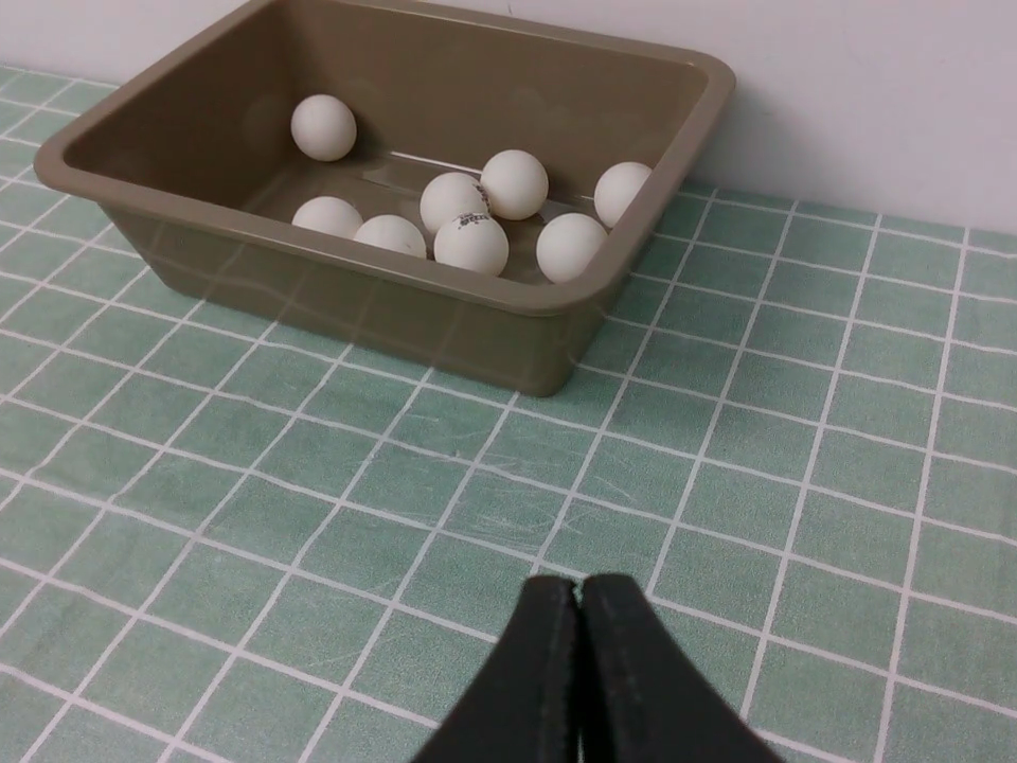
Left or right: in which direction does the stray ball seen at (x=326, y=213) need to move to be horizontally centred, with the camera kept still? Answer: right
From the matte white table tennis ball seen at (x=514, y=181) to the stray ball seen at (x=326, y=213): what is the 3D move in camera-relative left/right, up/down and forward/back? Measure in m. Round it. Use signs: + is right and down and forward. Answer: [-0.10, 0.02, -0.03]
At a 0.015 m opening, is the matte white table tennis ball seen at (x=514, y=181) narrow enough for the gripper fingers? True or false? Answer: False.
